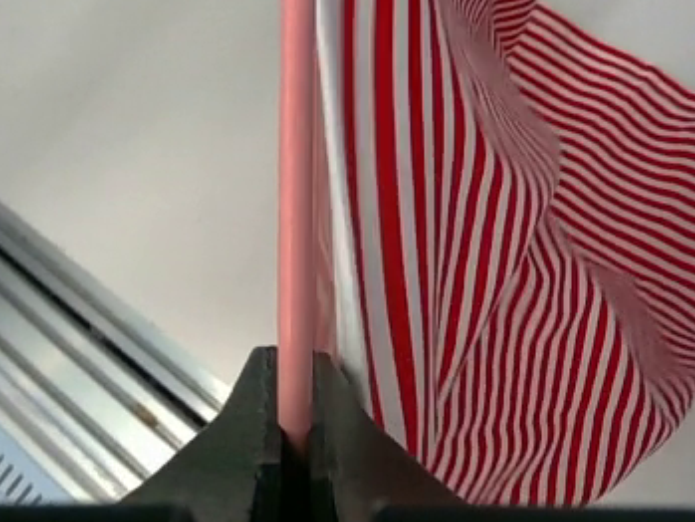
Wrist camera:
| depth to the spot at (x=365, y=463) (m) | 0.087 |
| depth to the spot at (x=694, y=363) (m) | 0.469 |
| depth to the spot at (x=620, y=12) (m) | 0.555 |
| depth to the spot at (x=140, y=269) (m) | 0.567 |
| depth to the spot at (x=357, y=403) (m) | 0.110 |
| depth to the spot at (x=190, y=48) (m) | 0.617 |
